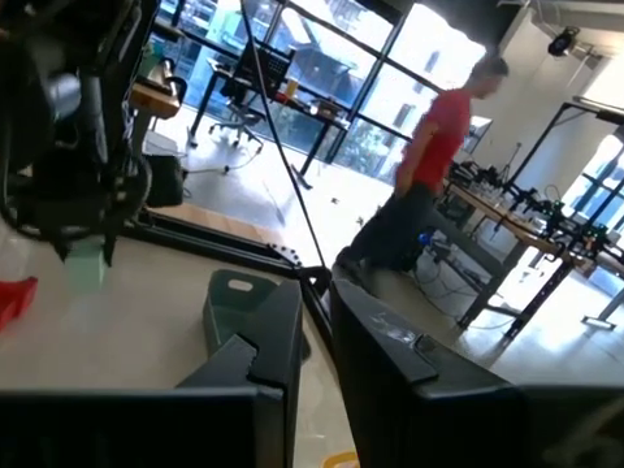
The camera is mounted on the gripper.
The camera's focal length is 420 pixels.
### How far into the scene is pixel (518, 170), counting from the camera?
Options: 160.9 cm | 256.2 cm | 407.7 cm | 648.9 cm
407.7 cm

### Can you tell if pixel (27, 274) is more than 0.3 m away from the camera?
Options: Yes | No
Yes

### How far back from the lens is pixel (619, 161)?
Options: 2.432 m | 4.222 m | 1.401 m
4.222 m

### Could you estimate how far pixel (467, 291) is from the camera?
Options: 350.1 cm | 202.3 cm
350.1 cm

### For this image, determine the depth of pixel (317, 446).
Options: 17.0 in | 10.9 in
17.0 in

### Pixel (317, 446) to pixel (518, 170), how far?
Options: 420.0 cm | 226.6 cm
420.0 cm

